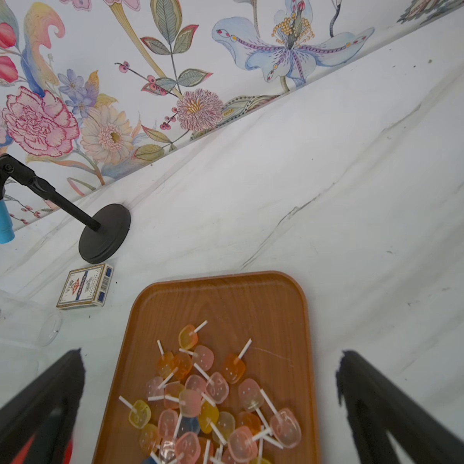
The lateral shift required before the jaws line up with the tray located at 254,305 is 2 inches right.
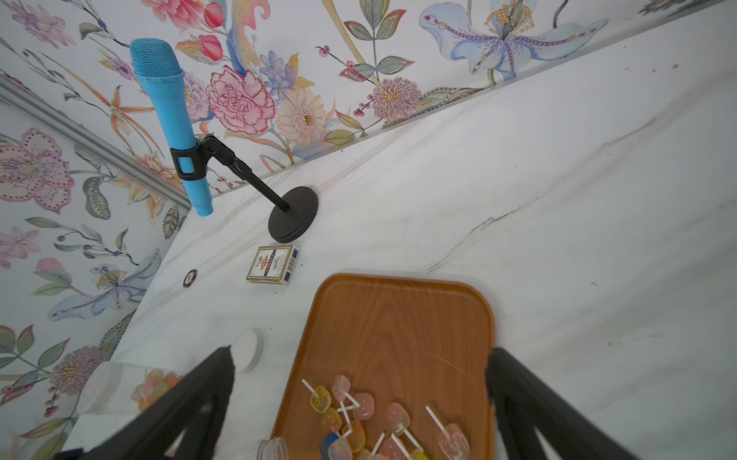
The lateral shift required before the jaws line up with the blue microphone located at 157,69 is 9 inches left.
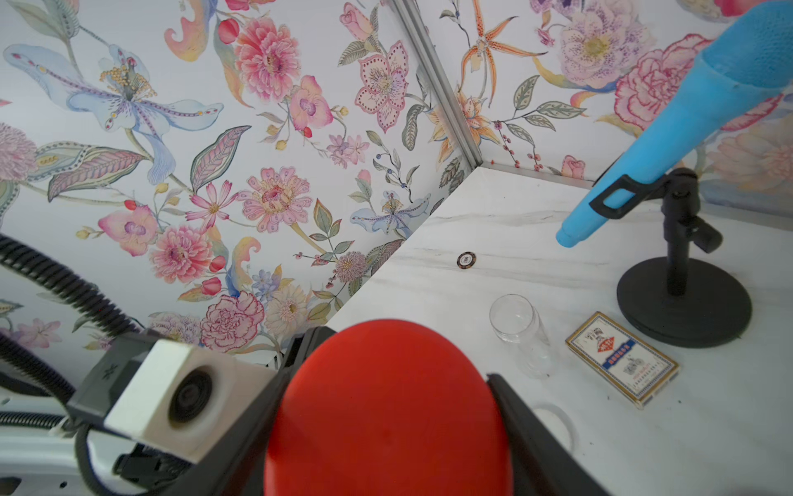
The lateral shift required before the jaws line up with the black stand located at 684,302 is 14 inches right.
